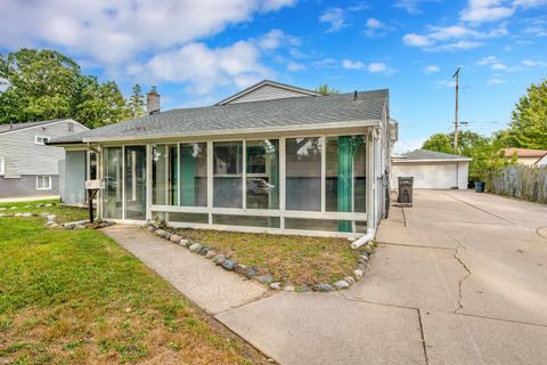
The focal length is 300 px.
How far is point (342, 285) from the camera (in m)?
4.277
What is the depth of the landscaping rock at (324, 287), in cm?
416.4
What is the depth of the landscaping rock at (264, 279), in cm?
449.6
